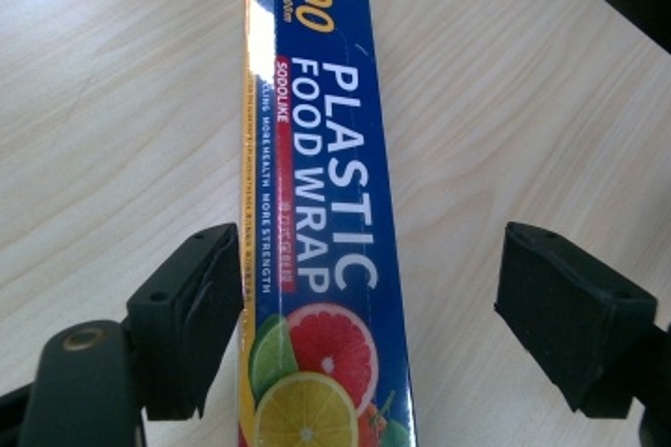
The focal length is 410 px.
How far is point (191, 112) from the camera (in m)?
0.19
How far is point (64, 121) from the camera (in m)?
0.18
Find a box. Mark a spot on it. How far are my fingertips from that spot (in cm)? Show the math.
Where the fingertips would meet: pixel (366, 250), depth: about 11.4 cm
Box: pixel (325, 384), depth: about 11.3 cm
Forward = object depth - fingertip depth = 11.3 - 11.4 = -0.1 cm
Right of the fingertips: about -1.1 cm
Down from the fingertips: about 3.8 cm
Straight-line distance = sqrt(forward^2 + right^2 + down^2) = sqrt((-0.1)^2 + (-1.1)^2 + 3.8^2) = 4.0 cm
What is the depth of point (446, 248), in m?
0.20
